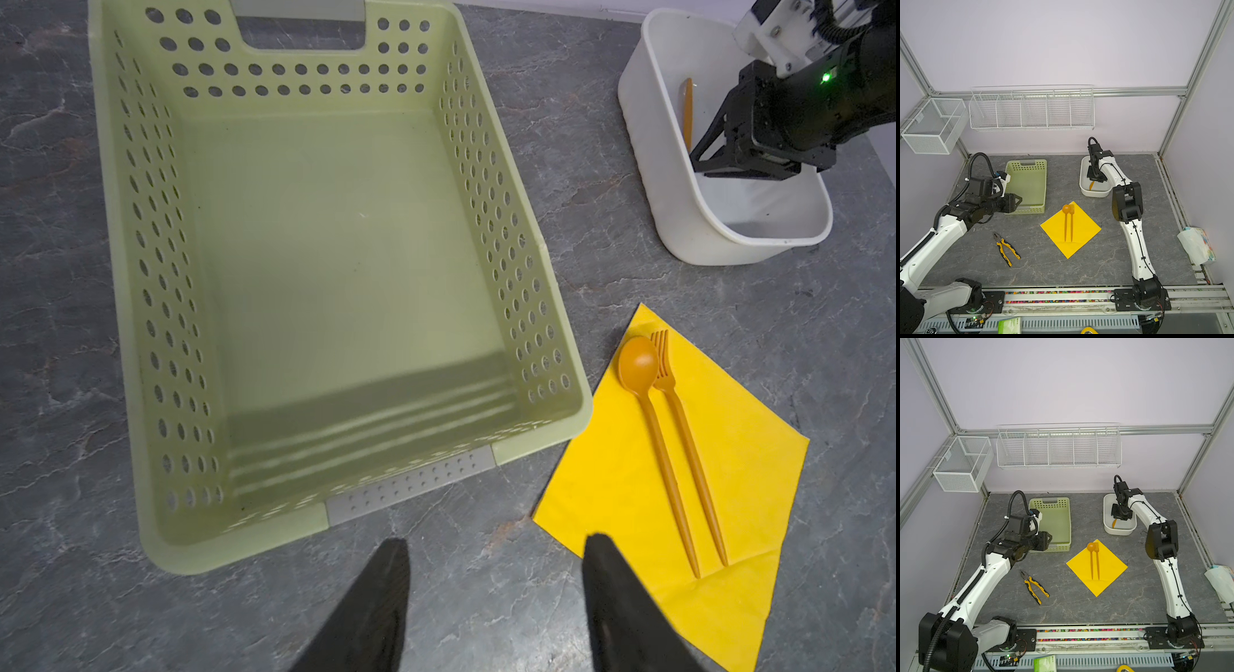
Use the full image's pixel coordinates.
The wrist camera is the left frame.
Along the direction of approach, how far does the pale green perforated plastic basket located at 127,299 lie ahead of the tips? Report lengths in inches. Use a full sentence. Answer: In the pointing direction, the distance still to close between the jaws and the pale green perforated plastic basket located at 127,299 is 4.0 in.
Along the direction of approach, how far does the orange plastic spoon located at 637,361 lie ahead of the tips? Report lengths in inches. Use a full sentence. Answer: In the pointing direction, the distance still to close between the jaws and the orange plastic spoon located at 637,361 is 8.4 in.
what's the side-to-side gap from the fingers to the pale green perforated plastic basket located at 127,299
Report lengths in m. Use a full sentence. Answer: Centering the tool tip on the pale green perforated plastic basket located at 127,299 calls for a sideways translation of 0.158 m to the left.
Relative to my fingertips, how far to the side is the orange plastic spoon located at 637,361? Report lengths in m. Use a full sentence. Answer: Relative to the jaws, the side-to-side position of the orange plastic spoon located at 637,361 is 0.124 m to the right.
